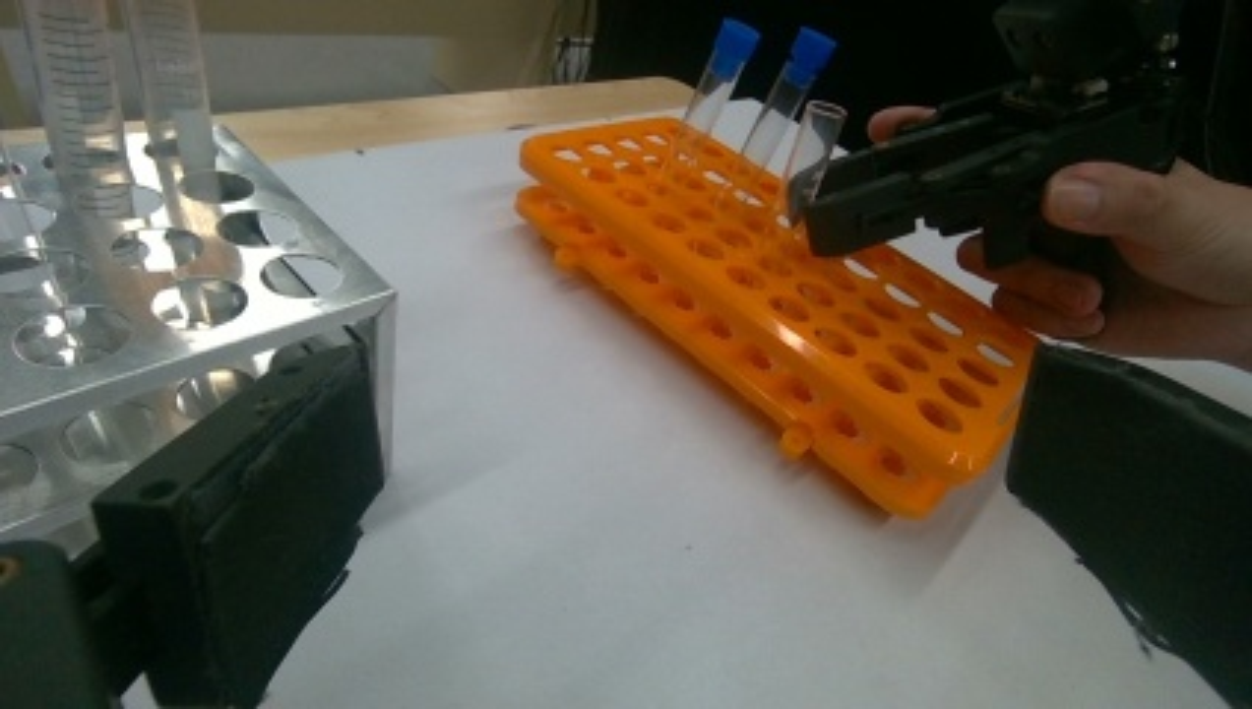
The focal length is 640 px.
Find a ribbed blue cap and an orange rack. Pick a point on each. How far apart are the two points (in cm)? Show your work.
Ribbed blue cap: at (736, 36), depth ≈ 25.8 cm
Orange rack: at (857, 347), depth ≈ 24.8 cm
Gap across the image ≈ 13.3 cm
Depth gap = 25.8 - 24.8 = 1.0 cm
Distance = sqrt(gap across the image^2 + depth gap^2) = sqrt(13.3^2 + 1.0^2) = 13.3 cm
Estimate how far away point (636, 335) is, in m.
0.300
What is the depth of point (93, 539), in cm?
13.9
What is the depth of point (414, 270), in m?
0.295
